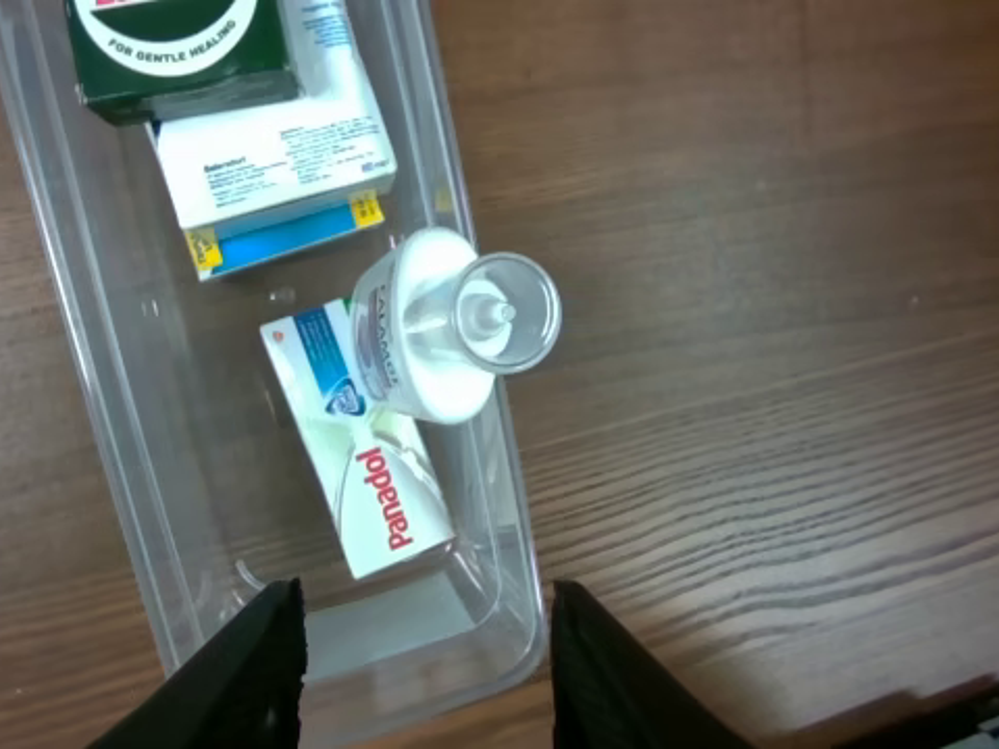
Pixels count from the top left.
Query: In photo terms, if a rope tied to the green Zam-Buk box located at 171,44 is pulled leftwards, does the green Zam-Buk box located at 171,44 move toward the centre or away from the centre?
A. away from the centre
B. toward the centre
Result: A.
Query: Within the frame, could more equal-width items be lined up side by side to the right of the container located at 80,354 than to its left?
A. yes
B. no
Result: A.
